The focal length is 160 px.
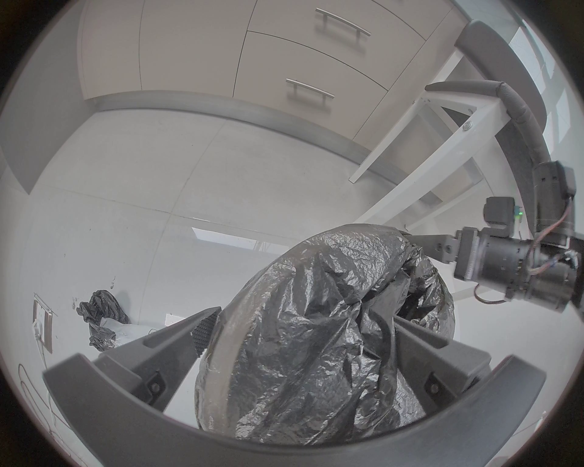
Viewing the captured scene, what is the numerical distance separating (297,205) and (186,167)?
1.093ft

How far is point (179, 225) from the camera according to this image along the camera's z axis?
30.2cm

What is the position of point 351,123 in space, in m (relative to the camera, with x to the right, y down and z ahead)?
(0.213, -0.391, 0.468)

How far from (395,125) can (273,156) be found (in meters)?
0.400

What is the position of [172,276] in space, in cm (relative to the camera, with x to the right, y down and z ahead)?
(-23.3, 8.5, 25.7)

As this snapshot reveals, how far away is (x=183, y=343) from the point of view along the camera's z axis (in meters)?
0.053

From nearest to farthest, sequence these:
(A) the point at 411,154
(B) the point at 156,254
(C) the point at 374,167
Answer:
1. (B) the point at 156,254
2. (A) the point at 411,154
3. (C) the point at 374,167

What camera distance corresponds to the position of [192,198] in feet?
1.108

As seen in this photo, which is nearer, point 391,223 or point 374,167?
point 391,223

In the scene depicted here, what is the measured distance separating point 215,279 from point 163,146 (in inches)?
17.63

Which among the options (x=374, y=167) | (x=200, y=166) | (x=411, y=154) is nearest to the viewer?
(x=200, y=166)

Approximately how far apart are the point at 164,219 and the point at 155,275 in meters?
0.127

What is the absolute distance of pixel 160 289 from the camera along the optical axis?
237mm

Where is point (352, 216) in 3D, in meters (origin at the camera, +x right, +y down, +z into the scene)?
(0.204, -0.056, 0.501)

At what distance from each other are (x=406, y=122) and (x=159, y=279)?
72.3cm

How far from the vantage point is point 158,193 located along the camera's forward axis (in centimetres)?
30.9

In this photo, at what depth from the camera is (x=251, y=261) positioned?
32.9 cm

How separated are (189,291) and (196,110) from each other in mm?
672

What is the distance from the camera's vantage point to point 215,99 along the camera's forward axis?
43.5cm

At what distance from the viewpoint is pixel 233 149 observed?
1.478 feet

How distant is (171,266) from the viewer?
263 mm

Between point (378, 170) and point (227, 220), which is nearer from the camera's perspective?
point (227, 220)
